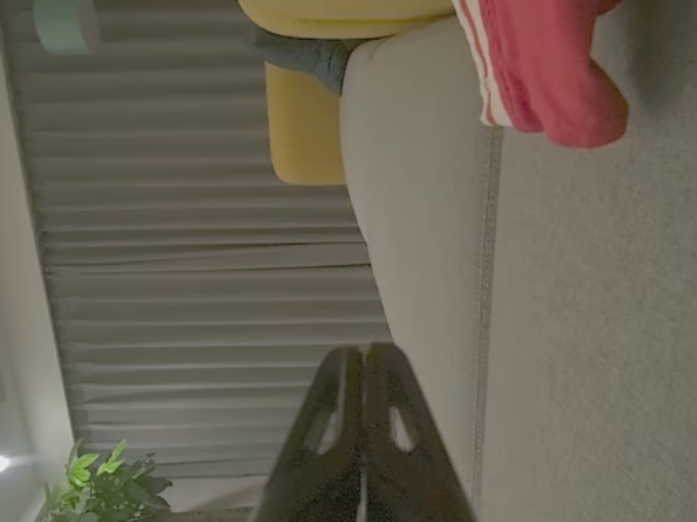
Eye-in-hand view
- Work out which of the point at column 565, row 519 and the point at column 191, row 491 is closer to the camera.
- The point at column 565, row 519.
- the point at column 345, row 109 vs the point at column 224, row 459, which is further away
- The point at column 224, row 459.
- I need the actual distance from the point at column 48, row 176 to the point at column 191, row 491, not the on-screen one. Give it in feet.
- About 6.8 feet.
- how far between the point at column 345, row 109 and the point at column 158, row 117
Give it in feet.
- About 6.0 feet.
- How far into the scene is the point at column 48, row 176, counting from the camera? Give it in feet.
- About 12.6 feet.
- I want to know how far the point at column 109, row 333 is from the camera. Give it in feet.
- About 13.5 feet.
